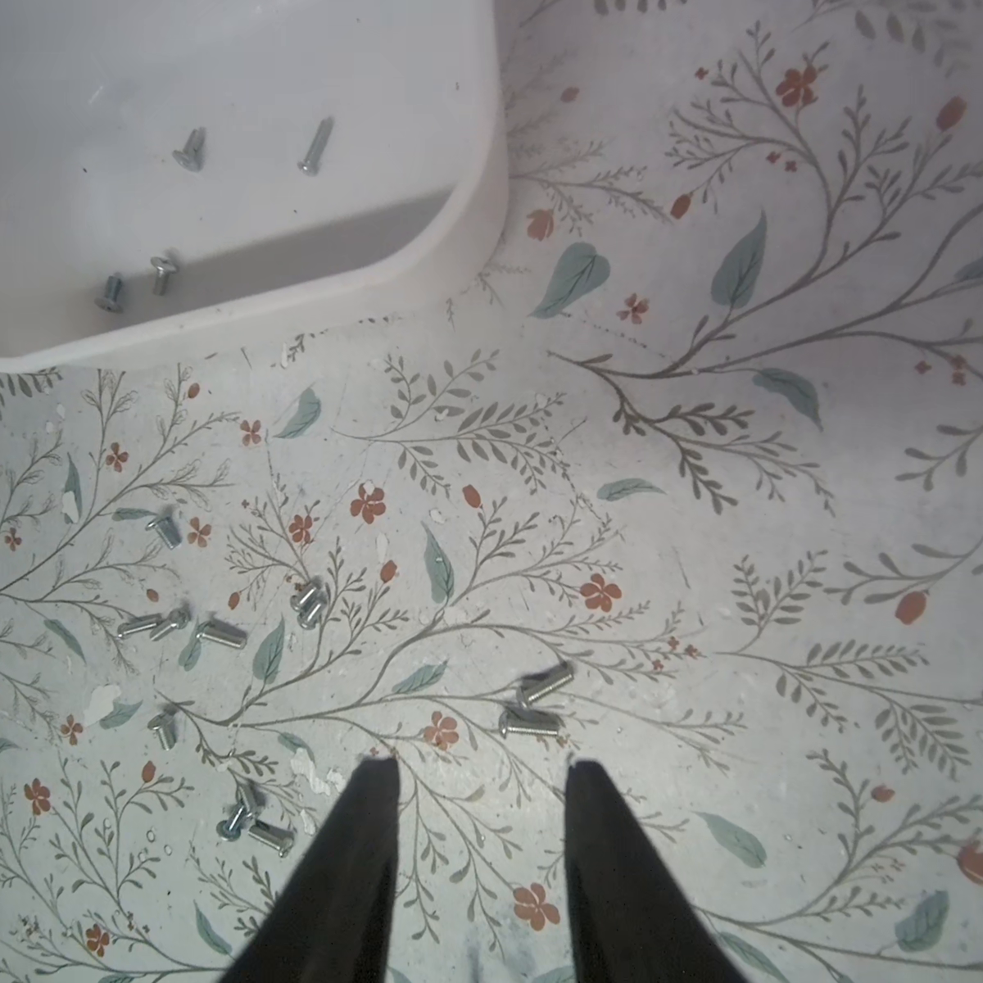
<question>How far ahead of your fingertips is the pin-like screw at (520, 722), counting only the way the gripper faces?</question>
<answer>0.096m</answer>
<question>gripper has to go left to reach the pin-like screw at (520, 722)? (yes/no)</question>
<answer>No</answer>
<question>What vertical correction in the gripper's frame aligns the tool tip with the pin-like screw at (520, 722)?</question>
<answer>Down: 0.093m</answer>
